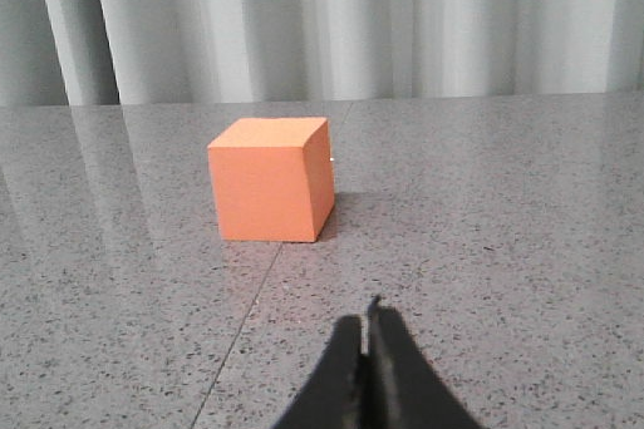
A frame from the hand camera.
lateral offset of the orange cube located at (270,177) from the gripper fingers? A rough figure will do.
The sideways correction needed to align the end effector with the orange cube located at (270,177) is 6 cm left.
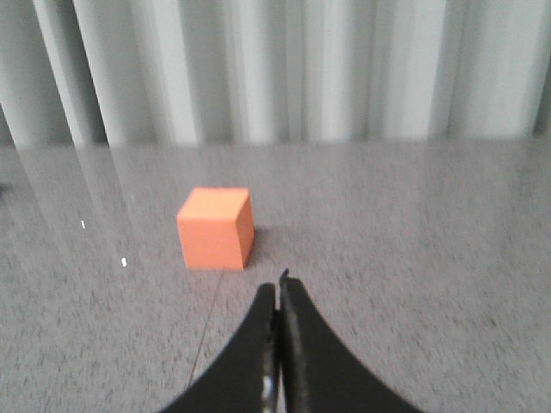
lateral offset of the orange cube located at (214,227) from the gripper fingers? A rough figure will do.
The sideways correction needed to align the end effector with the orange cube located at (214,227) is 6 cm left.
